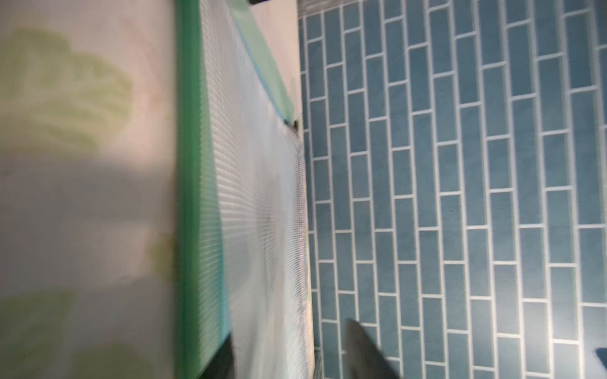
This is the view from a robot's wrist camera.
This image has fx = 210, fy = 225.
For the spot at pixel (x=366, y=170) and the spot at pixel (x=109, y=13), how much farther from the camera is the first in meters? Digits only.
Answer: 0.376
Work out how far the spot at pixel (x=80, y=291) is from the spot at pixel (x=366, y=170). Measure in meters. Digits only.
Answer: 0.446
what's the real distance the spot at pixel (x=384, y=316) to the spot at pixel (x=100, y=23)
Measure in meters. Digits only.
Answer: 0.537
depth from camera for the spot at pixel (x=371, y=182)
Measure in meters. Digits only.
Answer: 0.445
